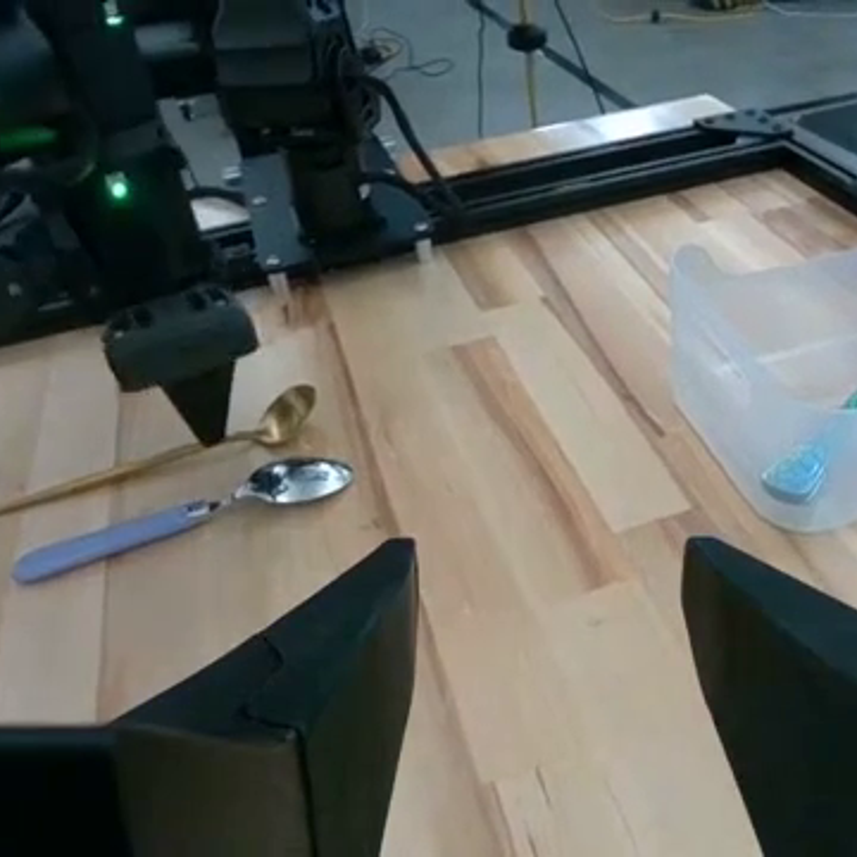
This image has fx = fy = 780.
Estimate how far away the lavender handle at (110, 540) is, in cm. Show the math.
Physical size ≈ 9.5 cm
Edges: (12, 574), (210, 507)
Apparent size = √((210 - 12)² + (574 - 507)²) = 209 px
Distance = focal length · physical size / apparent size = 780 · 9.5 / 209 = 35.5 cm
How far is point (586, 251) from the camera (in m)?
0.555
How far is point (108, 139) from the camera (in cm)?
29.8
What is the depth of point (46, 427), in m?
0.452
